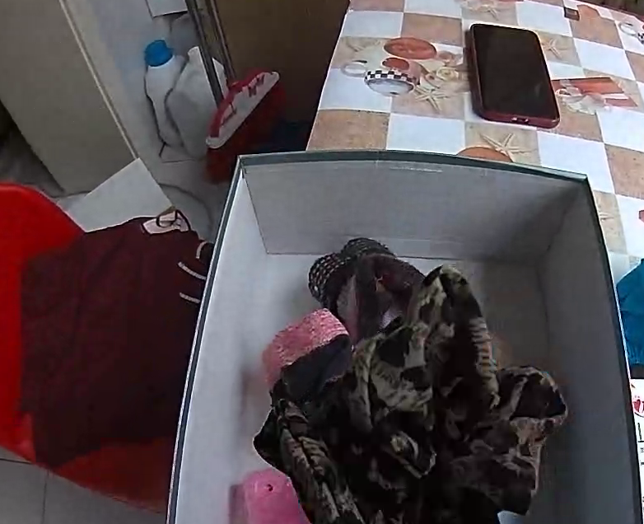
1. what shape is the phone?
it's a rectangle with rounded corners.
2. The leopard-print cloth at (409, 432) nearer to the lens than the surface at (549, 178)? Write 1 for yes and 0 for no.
1
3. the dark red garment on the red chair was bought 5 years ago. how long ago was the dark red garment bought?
5 years ago
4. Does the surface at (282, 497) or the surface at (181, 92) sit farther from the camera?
The surface at (181, 92).
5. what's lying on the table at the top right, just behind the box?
it's a smartphone with a dark screen.
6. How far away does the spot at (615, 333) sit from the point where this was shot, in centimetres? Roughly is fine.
About 21 centimeters.
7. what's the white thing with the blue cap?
it's a plastic bottle.
